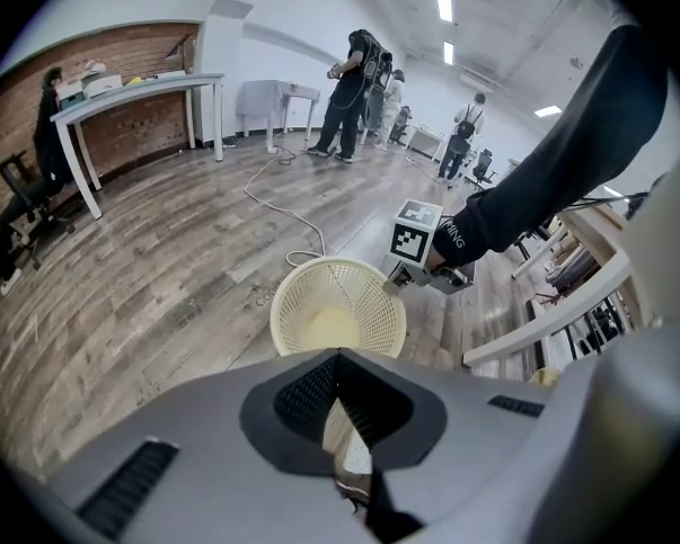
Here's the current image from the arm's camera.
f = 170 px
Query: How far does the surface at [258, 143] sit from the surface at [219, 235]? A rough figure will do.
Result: roughly 1.71 m
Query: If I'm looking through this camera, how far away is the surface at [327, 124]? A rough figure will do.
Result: roughly 1.51 m
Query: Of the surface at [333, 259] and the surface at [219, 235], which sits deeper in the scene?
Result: the surface at [219, 235]
